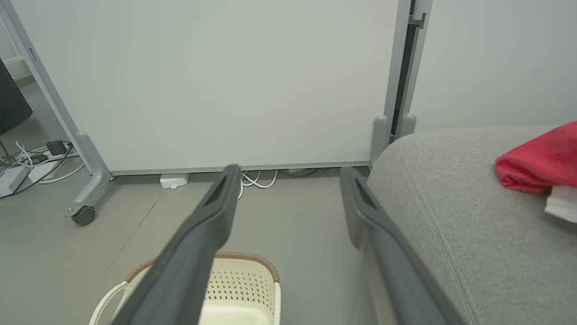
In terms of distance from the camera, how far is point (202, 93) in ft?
2.337

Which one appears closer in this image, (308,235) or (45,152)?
(308,235)

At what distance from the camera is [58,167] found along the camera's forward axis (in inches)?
42.88

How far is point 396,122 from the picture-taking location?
2.476ft

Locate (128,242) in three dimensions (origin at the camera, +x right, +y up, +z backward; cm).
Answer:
(-46.3, -23.0, -72.8)

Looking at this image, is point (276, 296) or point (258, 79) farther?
point (258, 79)

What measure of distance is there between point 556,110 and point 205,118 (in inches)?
40.19

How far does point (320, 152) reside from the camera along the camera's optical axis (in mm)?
810

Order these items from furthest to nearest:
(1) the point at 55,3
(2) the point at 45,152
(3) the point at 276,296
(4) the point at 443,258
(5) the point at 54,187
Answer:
1. (2) the point at 45,152
2. (5) the point at 54,187
3. (1) the point at 55,3
4. (3) the point at 276,296
5. (4) the point at 443,258

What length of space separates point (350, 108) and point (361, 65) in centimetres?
12.1

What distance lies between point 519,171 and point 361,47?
1.523 feet

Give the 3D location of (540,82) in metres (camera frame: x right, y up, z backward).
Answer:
(0.673, 0.213, -0.632)

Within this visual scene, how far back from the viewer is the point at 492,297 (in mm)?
207

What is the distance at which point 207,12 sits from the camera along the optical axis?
0.593 meters

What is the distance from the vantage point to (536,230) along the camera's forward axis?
235mm

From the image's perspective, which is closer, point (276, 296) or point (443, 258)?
point (443, 258)

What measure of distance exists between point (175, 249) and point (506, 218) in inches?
12.67

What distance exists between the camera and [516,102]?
0.671 m

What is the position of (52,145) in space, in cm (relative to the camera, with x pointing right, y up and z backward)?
(-108.5, 7.8, -113.4)

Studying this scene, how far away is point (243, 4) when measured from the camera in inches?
22.85

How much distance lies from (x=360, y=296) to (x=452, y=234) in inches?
14.41

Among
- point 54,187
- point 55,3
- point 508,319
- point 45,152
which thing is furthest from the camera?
point 45,152

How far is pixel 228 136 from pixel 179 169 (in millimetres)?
237
